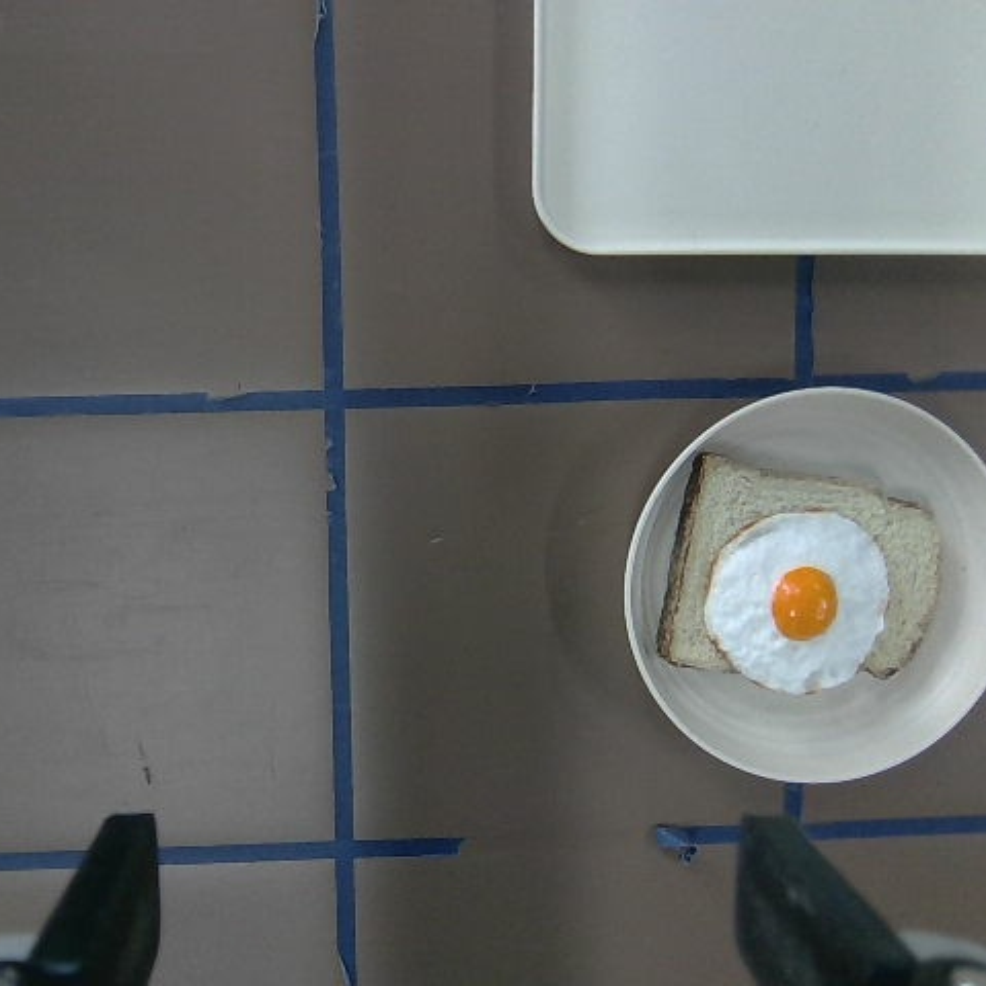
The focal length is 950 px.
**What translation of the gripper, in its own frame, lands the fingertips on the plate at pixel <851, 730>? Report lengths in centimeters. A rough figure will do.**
Go 24 centimeters to the right, 10 centimeters down and 32 centimeters forward.

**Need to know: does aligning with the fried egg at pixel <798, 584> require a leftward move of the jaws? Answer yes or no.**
no

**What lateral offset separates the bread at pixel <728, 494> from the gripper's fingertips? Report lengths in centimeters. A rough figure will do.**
16 centimeters to the right, more or less.

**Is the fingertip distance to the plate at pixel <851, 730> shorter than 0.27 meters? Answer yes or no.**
no

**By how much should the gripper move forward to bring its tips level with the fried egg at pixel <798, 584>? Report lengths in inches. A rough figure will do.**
Roughly 12 inches ahead of the tips.

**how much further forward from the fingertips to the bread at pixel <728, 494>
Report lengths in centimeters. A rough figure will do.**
32 centimeters more.

